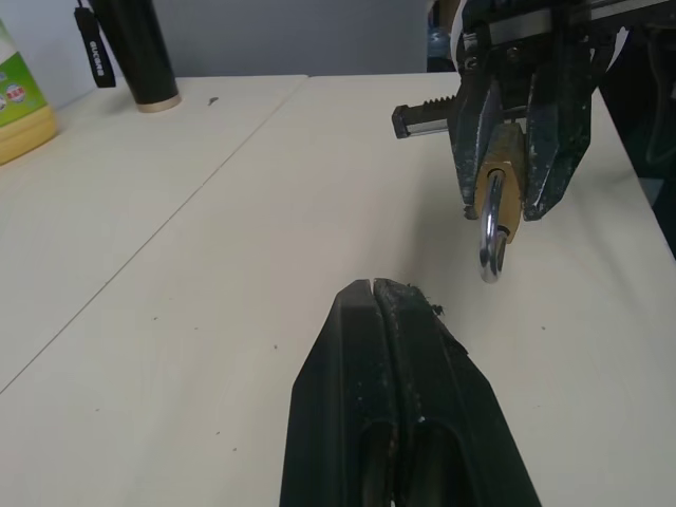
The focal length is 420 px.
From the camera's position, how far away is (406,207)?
1.070 feet

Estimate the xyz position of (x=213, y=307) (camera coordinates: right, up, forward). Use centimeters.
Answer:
(-8.0, -3.6, 26.9)

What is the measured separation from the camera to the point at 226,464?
190 millimetres

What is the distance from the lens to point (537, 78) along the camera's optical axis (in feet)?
0.430

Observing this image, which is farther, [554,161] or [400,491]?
[554,161]

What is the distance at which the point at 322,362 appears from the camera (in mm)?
67

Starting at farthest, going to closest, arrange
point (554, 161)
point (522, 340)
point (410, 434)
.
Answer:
1. point (522, 340)
2. point (554, 161)
3. point (410, 434)

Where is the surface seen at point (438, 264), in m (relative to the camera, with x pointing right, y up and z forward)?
(0.067, -0.008, 0.274)

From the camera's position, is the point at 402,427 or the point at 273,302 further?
the point at 273,302

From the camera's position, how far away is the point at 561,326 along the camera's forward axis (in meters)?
0.226

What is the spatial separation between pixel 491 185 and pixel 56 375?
264 mm

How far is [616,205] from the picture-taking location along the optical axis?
299 mm

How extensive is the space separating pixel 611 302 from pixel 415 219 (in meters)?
0.137

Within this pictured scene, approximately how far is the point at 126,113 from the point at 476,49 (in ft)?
1.865

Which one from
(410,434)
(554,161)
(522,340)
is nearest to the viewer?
(410,434)

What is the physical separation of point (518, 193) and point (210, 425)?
17.9cm

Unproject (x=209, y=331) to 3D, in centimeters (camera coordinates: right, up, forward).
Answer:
(-7.8, -4.9, 25.4)

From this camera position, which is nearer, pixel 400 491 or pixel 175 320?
pixel 400 491

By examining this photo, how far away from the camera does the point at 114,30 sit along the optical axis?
48.1 cm

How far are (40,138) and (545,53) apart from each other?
577 millimetres

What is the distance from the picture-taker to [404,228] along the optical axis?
1.006ft

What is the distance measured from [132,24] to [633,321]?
1.860 ft

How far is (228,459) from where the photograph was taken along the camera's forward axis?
0.191 metres
